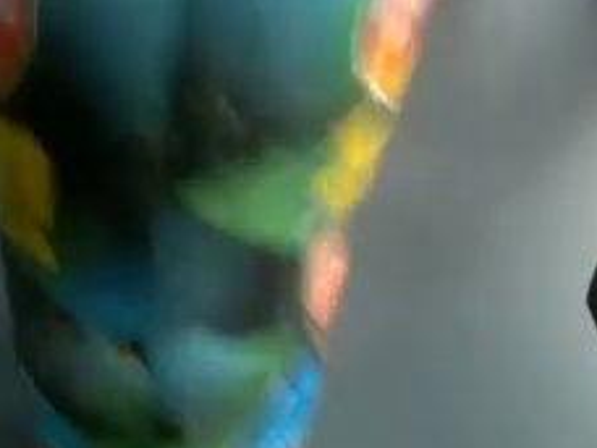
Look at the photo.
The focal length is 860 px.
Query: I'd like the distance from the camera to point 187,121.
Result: About 10.7 cm.
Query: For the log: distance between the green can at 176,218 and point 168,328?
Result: About 2.4 cm.
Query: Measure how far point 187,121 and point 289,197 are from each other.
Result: About 2.2 cm.
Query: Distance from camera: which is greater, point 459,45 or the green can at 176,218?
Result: Point 459,45.
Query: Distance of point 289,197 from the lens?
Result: About 12.3 cm.
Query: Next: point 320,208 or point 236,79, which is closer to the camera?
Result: Point 236,79.
